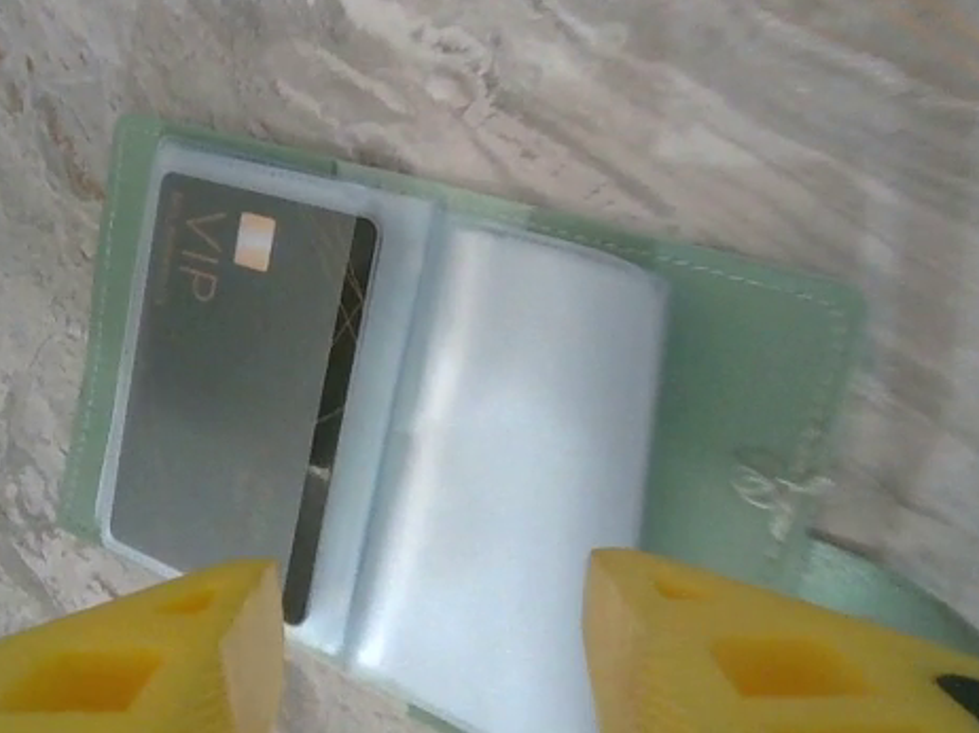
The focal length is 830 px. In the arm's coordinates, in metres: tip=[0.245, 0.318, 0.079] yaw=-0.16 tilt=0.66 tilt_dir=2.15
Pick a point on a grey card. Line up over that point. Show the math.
Grey card: pixel (227, 401)
Spot straight below the gripper: (585, 488)
Error right in the picture: about -0.076 m
Error up in the picture: about 0.013 m
Picture right, in the arm's axes = (cos(yaw), sin(yaw)) = (cos(-0.16), sin(-0.16)) = (0.987, -0.159)
Picture up, in the arm's axes = (-sin(yaw), cos(yaw)) = (0.159, 0.987)
Move = error right * picture right + error up * picture up = -0.076 * (0.987, -0.159) + 0.013 * (0.159, 0.987) = (-0.073, 0.025) m
New position = tip + move = (0.245, 0.318) + (-0.073, 0.025) = (0.172, 0.343) m
Distance to move = sqrt((-0.073)^2 + 0.025^2) = 0.077 m
Already lined up (within 0.02 m)? 0.077 >= 0.02, so no
